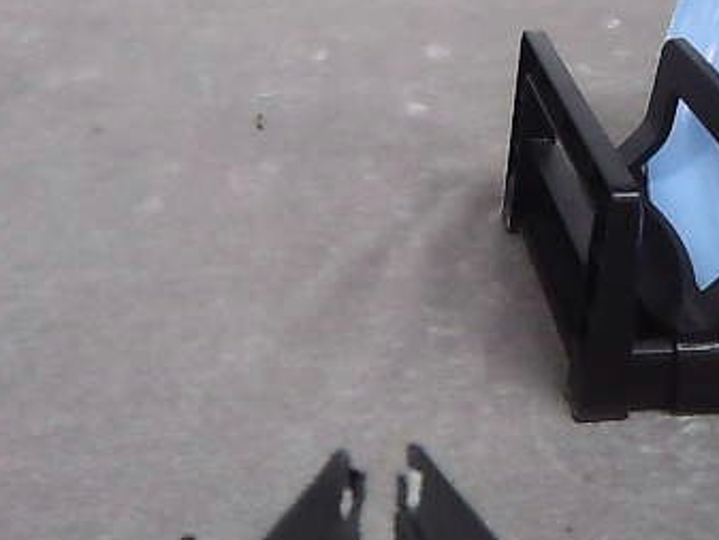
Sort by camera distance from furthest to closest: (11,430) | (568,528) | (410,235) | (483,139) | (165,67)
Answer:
(165,67) > (483,139) > (410,235) > (11,430) > (568,528)

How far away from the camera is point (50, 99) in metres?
0.492

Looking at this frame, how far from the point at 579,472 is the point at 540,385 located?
0.124 feet

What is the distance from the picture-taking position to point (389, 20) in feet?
1.906

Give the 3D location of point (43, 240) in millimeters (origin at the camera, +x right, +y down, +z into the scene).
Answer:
(-123, -12, 382)

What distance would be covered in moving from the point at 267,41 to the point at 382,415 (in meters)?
0.317

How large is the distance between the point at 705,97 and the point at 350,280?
13.9 centimetres

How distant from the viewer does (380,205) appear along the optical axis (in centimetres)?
40.3

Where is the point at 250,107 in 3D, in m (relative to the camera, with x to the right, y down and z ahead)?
(-0.054, -0.081, 0.483)

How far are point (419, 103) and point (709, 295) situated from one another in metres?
0.225

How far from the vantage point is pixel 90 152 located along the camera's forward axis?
1.456 ft

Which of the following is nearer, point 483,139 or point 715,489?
point 715,489

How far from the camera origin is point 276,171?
0.427 metres

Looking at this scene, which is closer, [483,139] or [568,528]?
[568,528]

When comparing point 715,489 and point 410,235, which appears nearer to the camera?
point 715,489

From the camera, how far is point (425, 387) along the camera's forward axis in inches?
12.18

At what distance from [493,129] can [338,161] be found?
0.080m

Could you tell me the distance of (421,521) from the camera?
0.103m

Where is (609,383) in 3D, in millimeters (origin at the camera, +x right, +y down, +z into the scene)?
(75, 34, 290)

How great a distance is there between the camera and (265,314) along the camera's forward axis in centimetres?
34.1

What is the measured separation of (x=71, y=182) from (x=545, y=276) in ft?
0.682

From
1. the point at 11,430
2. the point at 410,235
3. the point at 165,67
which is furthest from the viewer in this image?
the point at 165,67

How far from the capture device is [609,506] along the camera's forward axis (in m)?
0.268
